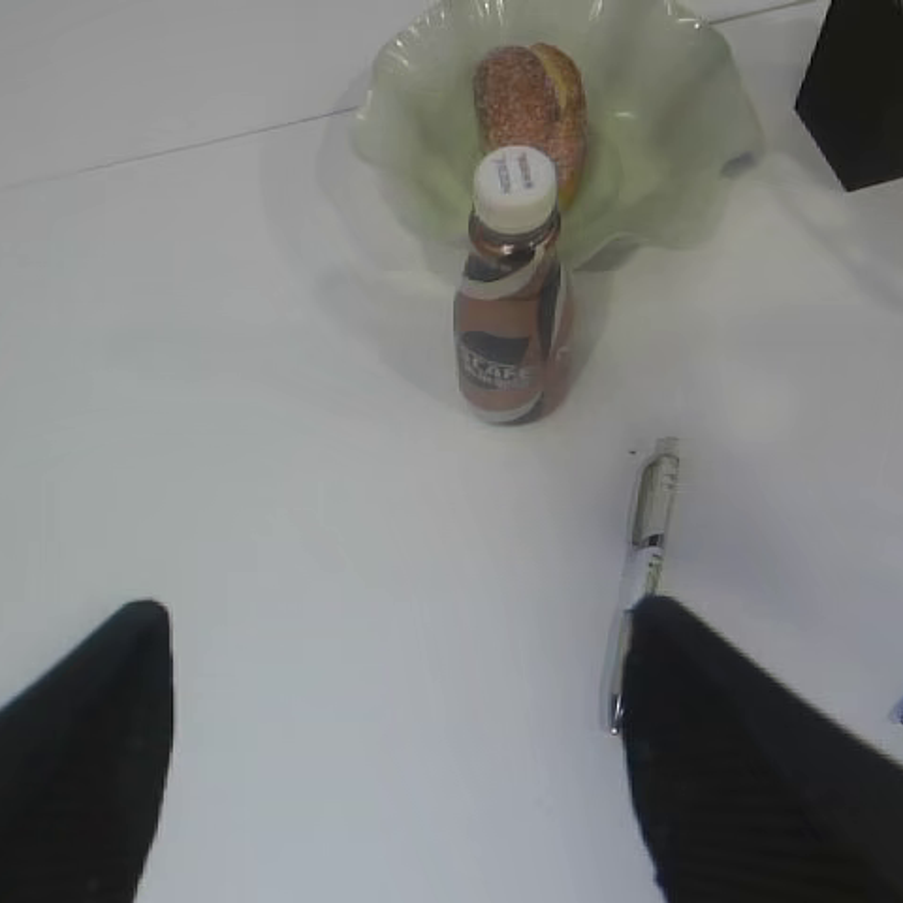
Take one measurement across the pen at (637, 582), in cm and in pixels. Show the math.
Actual span ≈ 14.6 cm
Edge pixels: (610, 732), (664, 439)
Apparent span = sqrt((664 - 610)^2 + (732 - 439)^2) = 298 px
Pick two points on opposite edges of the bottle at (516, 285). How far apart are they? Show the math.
Actual span ≈ 4.6 cm
Edge pixels: (461, 285), (567, 285)
Apparent span = 567 - 461 = 106 px
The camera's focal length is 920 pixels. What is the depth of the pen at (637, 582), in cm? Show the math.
Depth = focal length * actual span / apparent span = 920 * 14.6 / 298 = 45.1 cm
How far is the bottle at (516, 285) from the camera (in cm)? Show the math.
Depth = focal length * actual span / apparent span = 920 * 4.6 / 106 = 39.9 cm
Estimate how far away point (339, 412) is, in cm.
50.1
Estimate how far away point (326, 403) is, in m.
0.51
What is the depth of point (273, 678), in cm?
44.0
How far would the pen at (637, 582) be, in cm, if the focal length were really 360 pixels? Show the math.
Depth = focal length * actual span / apparent span = 360 * 14.6 / 298 = 17.6 cm
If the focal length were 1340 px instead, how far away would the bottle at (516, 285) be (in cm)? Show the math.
Depth = focal length * actual span / apparent span = 1340 * 4.6 / 106 = 58.2 cm
